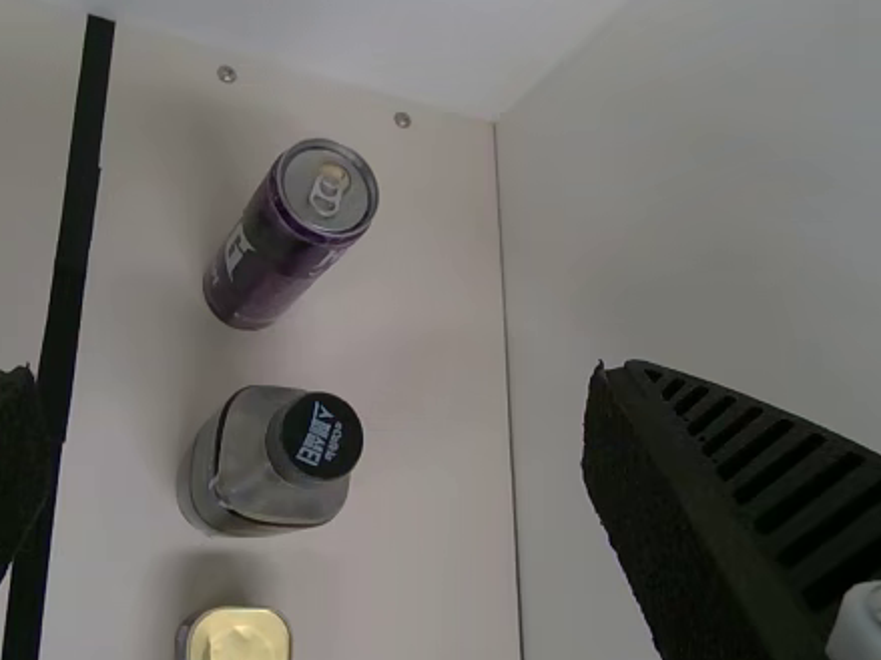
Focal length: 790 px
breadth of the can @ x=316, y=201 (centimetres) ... 5
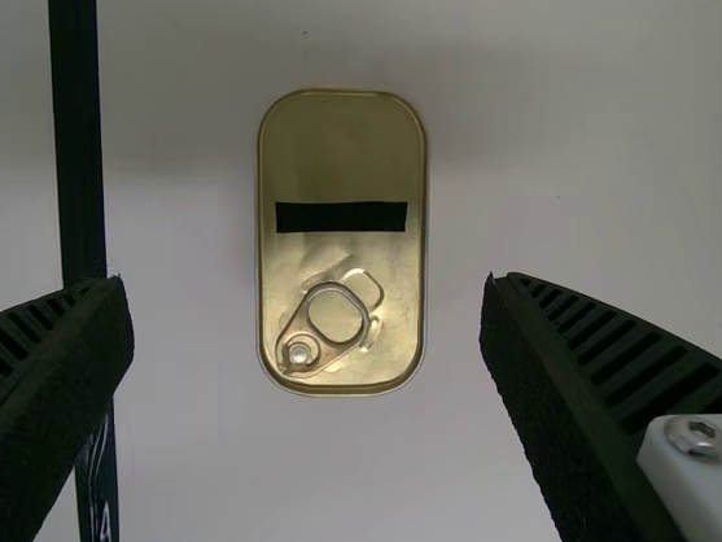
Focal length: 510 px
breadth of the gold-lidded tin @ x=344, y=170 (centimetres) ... 6
